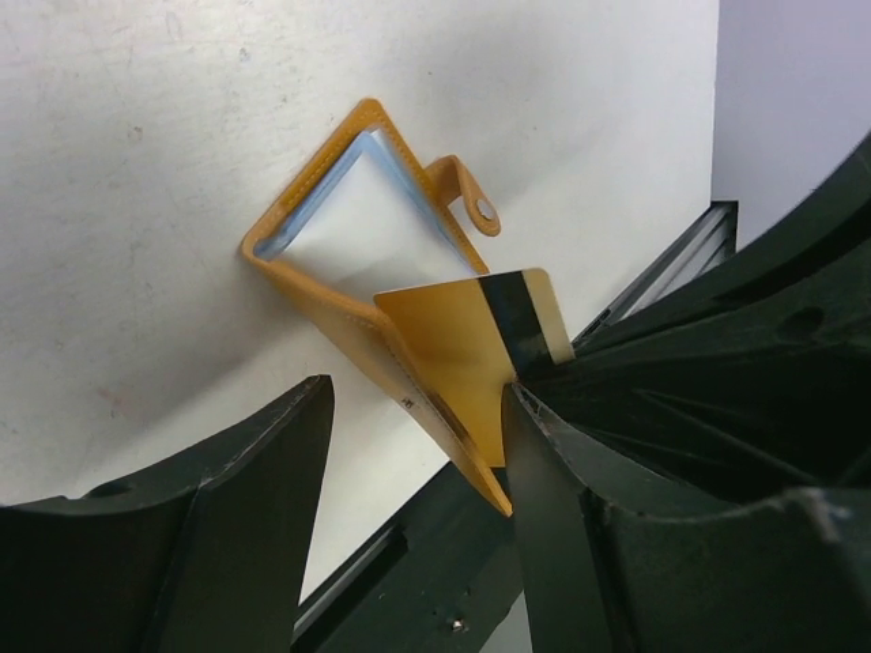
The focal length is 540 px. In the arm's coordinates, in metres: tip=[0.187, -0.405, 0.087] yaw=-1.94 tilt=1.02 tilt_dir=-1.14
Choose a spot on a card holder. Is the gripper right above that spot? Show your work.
Card holder: pixel (364, 319)
Spot straight below the gripper: (276, 348)
Error right in the image ≈ -0.005 m (measured parallel to the ground, though from here the point appears right of the landing spot)
Error up in the image ≈ 0.019 m
Image right, in the arm's axes = (cos(yaw), sin(yaw)) = (cos(-1.94), sin(-1.94)) = (-0.361, -0.933)
Image up, in the arm's axes = (-sin(yaw), cos(yaw)) = (0.933, -0.361)
Move = error right × image right + error up × image up = -0.005 × (-0.361, -0.933) + 0.019 × (0.933, -0.361) = (0.020, -0.002) m
Goal = tip + move = (0.187, -0.405) + (0.020, -0.002) = (0.207, -0.407) m
Distance to move = √(0.020² + (-0.002)²) = 0.02010 m
Lined up (within 0.02 m)? 0.02010 ≥ 0.02, so no
